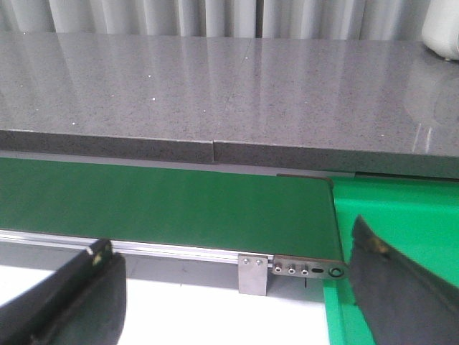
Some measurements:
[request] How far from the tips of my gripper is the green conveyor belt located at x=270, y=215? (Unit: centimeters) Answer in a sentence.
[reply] The green conveyor belt located at x=270, y=215 sits 33.4 centimeters from the gripper's fingertips.
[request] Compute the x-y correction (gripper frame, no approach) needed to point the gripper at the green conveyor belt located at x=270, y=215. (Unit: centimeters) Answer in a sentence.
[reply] To center the green conveyor belt located at x=270, y=215 on the tool axis, the gripper moves 4.9 centimeters to the right and 14.5 centimeters down.
